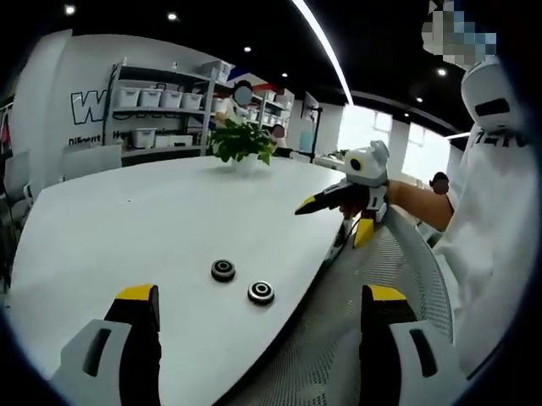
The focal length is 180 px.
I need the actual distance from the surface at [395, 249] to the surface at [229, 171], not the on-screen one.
The distance is about 38.1 inches.

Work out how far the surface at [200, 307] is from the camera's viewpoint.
9.0 inches from the camera.

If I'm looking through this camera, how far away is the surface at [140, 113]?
71.5 inches from the camera.

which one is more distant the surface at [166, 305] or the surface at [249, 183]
Probably the surface at [249, 183].

